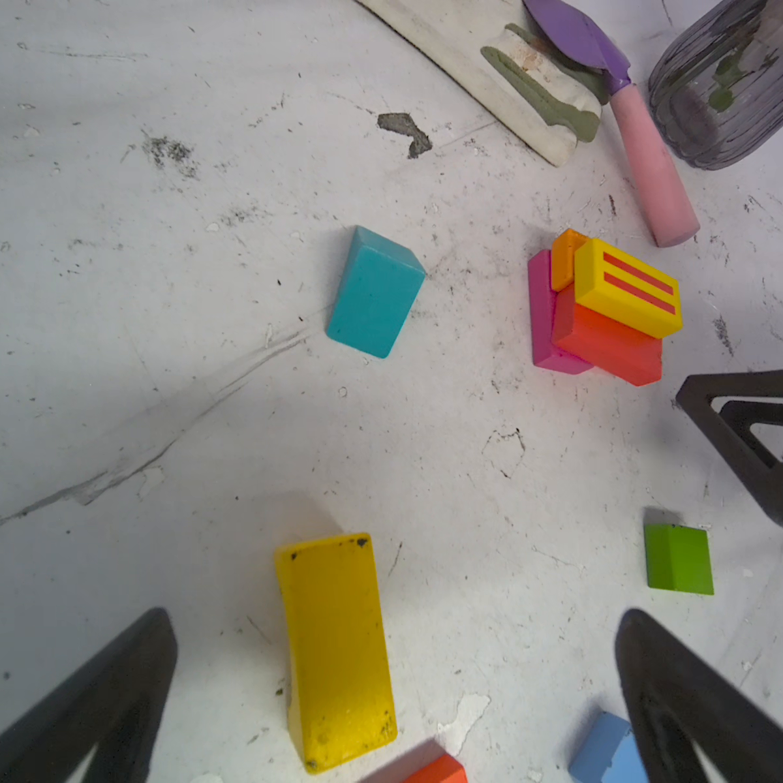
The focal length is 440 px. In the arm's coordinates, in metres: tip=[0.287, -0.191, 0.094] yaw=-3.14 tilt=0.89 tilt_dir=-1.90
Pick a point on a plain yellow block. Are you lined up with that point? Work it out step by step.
Plain yellow block: at (343, 721)
Where the gripper would land, going straight down: (334, 617)
Error right in the image ≈ 0.004 m
Error up in the image ≈ -0.027 m
Image right, in the arm's axes = (cos(yaw), sin(yaw)) = (cos(-3.14), sin(-3.14)) = (-1.000, -0.002)
Image up, in the arm's axes = (-sin(yaw), cos(yaw)) = (0.002, -1.000)
Move = error right × image right + error up × image up = 0.004 × (-1.000, -0.002) + (-0.027) × (0.002, -1.000) = (-0.004, 0.027) m
Target = tip + move = (0.287, -0.191) + (-0.004, 0.027) = (0.283, -0.164) m
Length of the move = √((-0.004)² + 0.027²) = 0.027 m
Lined up (within 0.02 m)? 0.027 ≥ 0.02, so no
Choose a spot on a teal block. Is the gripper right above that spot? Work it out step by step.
Teal block: at (382, 278)
Where the gripper would land, going straight down: (334, 617)
Error right in the image ≈ 0.014 m
Error up in the image ≈ 0.118 m
Image right, in the arm's axes = (cos(yaw), sin(yaw)) = (cos(-3.14), sin(-3.14)) = (-1.000, -0.002)
Image up, in the arm's axes = (-sin(yaw), cos(yaw)) = (0.002, -1.000)
Move = error right × image right + error up × image up = 0.014 × (-1.000, -0.002) + 0.118 × (0.002, -1.000) = (-0.014, -0.118) m
Target = tip + move = (0.287, -0.191) + (-0.014, -0.118) = (0.273, -0.309) m
Length of the move = √((-0.014)² + (-0.118)²) = 0.119 m
Lined up (within 0.02 m)? 0.119 ≥ 0.02, so no
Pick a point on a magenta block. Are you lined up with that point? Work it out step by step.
Magenta block: at (552, 357)
Where the gripper would land, going straight down: (334, 617)
Error right in the image ≈ 0.111 m
Error up in the image ≈ 0.106 m
Image right, in the arm's axes = (cos(yaw), sin(yaw)) = (cos(-3.14), sin(-3.14)) = (-1.000, -0.002)
Image up, in the arm's axes = (-sin(yaw), cos(yaw)) = (0.002, -1.000)
Move = error right × image right + error up × image up = 0.111 × (-1.000, -0.002) + 0.106 × (0.002, -1.000) = (-0.111, -0.106) m
Target = tip + move = (0.287, -0.191) + (-0.111, -0.106) = (0.176, -0.297) m
Length of the move = √((-0.111)² + (-0.106)²) = 0.153 m
Lined up (within 0.02 m)? 0.153 ≥ 0.02, so no
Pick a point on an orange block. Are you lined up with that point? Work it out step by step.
Orange block: at (609, 344)
Where the gripper would land, going straight down: (334, 617)
Error right in the image ≈ 0.133 m
Error up in the image ≈ 0.110 m
Image right, in the arm's axes = (cos(yaw), sin(yaw)) = (cos(-3.14), sin(-3.14)) = (-1.000, -0.002)
Image up, in the arm's axes = (-sin(yaw), cos(yaw)) = (0.002, -1.000)
Move = error right × image right + error up × image up = 0.133 × (-1.000, -0.002) + 0.110 × (0.002, -1.000) = (-0.133, -0.110) m
Target = tip + move = (0.287, -0.191) + (-0.133, -0.110) = (0.154, -0.301) m
Length of the move = √((-0.133)² + (-0.110)²) = 0.173 m
Lined up (within 0.02 m)? 0.173 ≥ 0.02, so no
